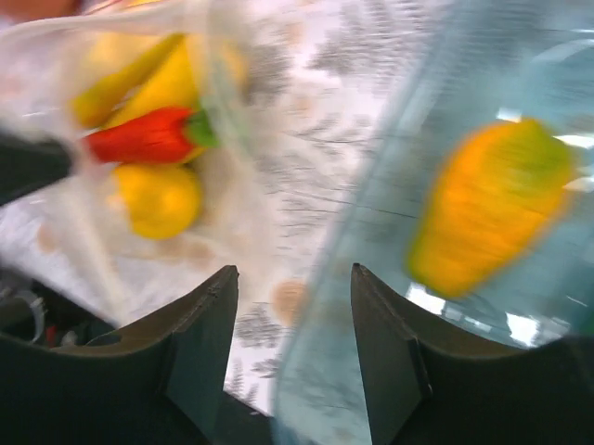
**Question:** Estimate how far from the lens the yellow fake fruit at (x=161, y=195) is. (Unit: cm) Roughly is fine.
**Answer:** 28 centimetres.

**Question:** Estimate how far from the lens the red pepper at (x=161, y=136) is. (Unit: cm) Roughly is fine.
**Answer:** 25 centimetres.

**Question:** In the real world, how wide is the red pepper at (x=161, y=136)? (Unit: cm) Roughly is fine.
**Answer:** 3 centimetres.

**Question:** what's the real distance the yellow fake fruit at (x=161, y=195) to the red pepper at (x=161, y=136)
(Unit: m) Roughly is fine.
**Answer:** 0.05 metres.

